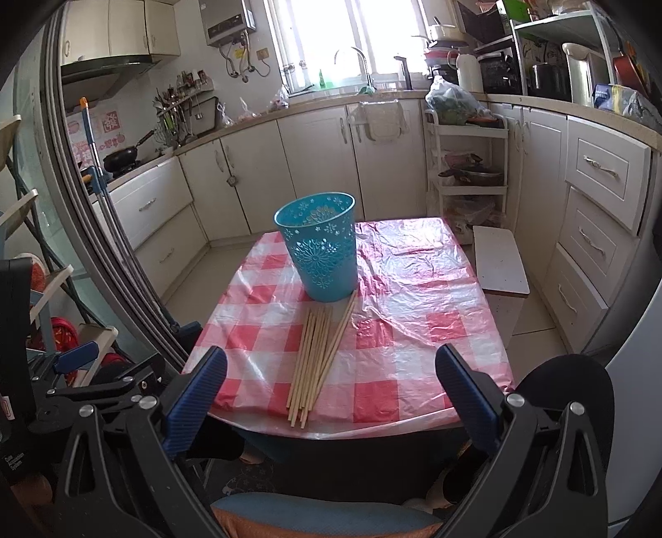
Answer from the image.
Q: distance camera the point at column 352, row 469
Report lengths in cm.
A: about 53.9 cm
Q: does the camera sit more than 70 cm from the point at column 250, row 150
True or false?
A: true
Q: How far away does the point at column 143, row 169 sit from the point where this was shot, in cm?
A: about 101.7 cm
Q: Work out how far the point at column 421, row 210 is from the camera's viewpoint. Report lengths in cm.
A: about 133.7 cm
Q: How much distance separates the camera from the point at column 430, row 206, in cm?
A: about 116.8 cm
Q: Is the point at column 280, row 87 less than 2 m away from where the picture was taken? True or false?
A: true
